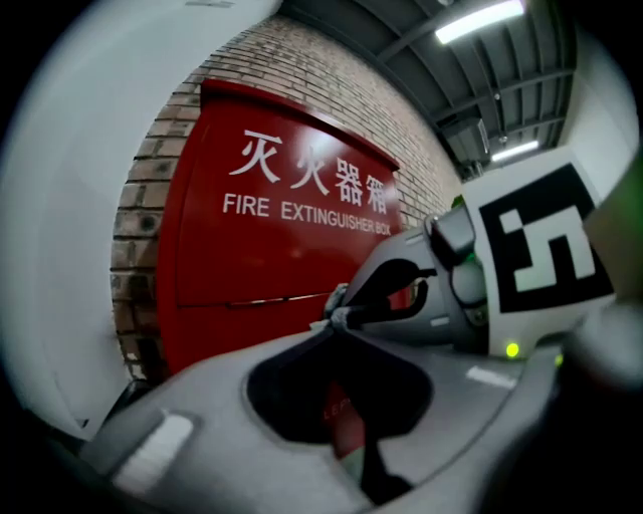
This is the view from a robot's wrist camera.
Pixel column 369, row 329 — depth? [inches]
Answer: 4.7 inches
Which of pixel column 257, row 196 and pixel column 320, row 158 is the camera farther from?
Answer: Pixel column 320, row 158
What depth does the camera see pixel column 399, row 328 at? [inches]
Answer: 4.0 inches
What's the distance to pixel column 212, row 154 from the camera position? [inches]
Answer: 4.1 inches
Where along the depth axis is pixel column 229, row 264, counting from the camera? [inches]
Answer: 4.3 inches
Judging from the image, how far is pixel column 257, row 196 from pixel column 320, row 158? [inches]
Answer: 3.9 inches
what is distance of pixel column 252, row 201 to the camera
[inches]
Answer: 4.9 inches
